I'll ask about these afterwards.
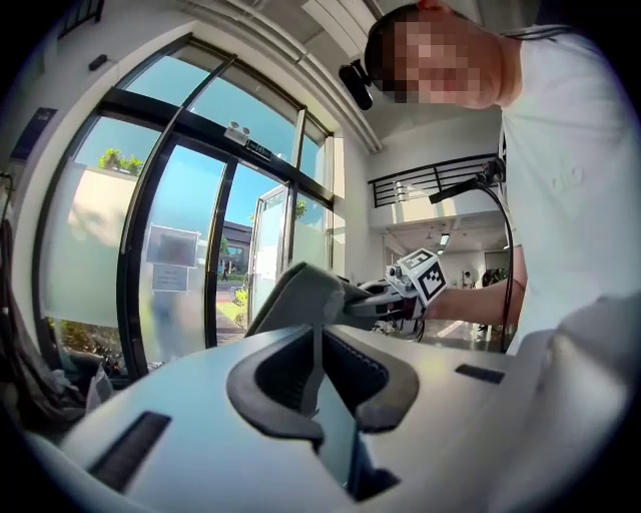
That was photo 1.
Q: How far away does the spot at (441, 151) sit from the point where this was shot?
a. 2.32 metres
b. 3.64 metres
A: a
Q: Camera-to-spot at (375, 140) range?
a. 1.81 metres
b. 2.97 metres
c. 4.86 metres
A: b
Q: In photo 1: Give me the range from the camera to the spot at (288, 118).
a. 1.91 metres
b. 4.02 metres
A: a
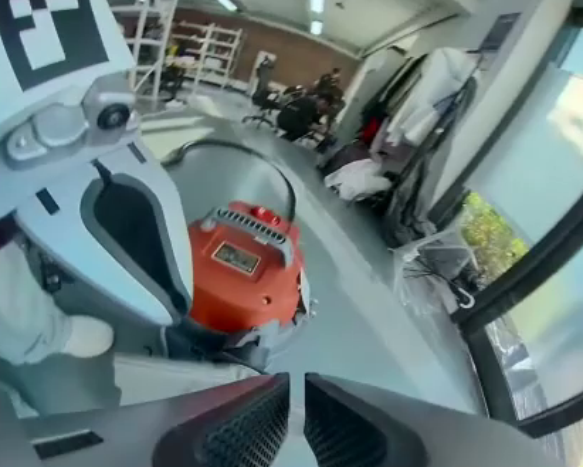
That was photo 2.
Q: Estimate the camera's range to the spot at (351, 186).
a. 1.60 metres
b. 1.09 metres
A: a
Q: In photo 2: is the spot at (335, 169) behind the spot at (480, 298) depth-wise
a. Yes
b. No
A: a
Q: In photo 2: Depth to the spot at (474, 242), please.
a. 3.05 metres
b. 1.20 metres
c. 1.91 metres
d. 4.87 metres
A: b
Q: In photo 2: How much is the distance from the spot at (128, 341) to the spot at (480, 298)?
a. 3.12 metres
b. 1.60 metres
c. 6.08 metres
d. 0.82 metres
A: b
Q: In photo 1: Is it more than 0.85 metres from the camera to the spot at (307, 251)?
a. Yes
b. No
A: a
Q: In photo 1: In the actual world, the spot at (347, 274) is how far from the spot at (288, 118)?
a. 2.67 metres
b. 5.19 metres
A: a
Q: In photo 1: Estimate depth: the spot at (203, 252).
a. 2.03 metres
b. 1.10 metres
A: b
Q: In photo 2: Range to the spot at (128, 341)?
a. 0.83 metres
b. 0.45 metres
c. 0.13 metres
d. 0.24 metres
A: b
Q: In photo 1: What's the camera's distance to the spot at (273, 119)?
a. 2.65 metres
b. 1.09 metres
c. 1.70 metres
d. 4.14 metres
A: c
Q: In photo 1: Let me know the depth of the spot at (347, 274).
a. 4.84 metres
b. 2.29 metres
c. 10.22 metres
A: b
